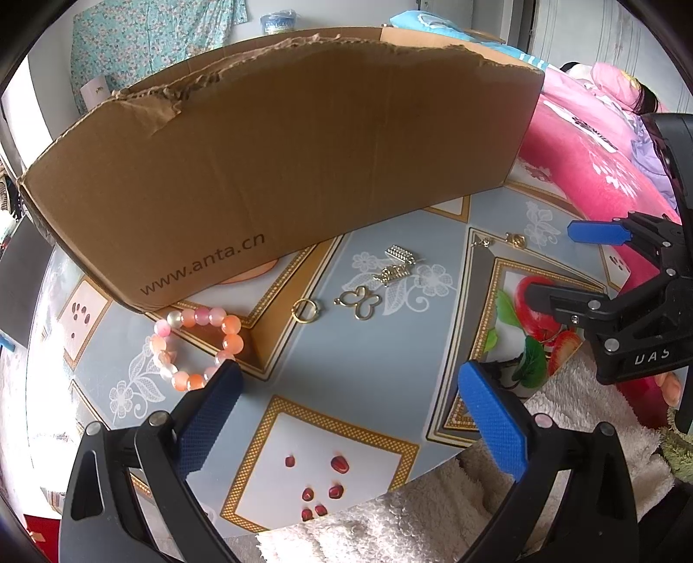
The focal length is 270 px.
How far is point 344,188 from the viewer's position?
0.131 metres

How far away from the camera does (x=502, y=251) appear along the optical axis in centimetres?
15.6

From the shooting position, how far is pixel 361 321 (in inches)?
5.16

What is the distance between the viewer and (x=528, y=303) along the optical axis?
0.429ft

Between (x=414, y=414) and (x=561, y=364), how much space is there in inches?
3.78

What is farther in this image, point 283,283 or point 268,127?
point 283,283

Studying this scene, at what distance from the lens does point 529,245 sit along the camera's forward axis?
16.0 cm

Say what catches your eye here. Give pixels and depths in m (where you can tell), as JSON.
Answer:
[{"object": "cardboard box", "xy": [277, 156], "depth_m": 0.098}, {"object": "gold ring", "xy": [306, 310]}, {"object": "butterfly charm", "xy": [360, 303], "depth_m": 0.137}]

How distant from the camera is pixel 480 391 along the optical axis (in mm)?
87

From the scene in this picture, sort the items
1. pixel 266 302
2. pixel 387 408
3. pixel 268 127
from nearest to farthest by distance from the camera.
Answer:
pixel 268 127 < pixel 387 408 < pixel 266 302

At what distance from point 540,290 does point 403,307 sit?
0.080 meters

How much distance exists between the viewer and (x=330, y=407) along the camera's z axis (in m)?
0.109

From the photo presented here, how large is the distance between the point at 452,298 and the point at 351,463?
3.84 inches

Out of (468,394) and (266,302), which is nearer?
(468,394)

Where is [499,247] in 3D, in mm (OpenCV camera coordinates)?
(103, -31, 158)

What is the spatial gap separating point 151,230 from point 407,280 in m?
0.133

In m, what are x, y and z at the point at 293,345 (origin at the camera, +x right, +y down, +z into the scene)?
(-0.026, 0.026, 0.125)

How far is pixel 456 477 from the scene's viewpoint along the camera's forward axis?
0.304ft
